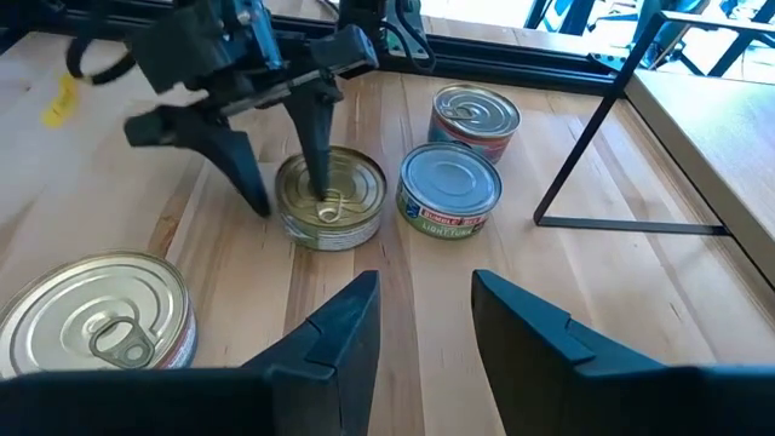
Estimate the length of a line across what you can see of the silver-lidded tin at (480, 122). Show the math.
Physical span: about 7.8 cm
Opposite edges: (432, 106), (512, 133)
Span in pixels = sqrt((512 - 432)^2 + (133 - 106)^2) = 84 px
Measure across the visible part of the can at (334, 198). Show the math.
Physical span: about 7.8 cm
Opposite edges: (277, 198), (383, 198)
Span in pixels = 383 - 277 = 106 px
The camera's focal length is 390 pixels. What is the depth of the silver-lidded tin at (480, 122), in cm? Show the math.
Distance from the camera = focal length * physical span / span in pixels = 390 * 7.8 / 84 = 36.2 cm
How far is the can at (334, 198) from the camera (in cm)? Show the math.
Distance from the camera = focal length * physical span / span in pixels = 390 * 7.8 / 106 = 28.7 cm
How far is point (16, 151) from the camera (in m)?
0.313
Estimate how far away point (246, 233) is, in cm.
29.6
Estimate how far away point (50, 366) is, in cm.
18.3
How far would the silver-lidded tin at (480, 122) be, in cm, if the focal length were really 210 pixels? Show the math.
Distance from the camera = focal length * physical span / span in pixels = 210 * 7.8 / 84 = 19.5 cm
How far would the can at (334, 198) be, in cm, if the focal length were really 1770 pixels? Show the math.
Distance from the camera = focal length * physical span / span in pixels = 1770 * 7.8 / 106 = 130.2 cm
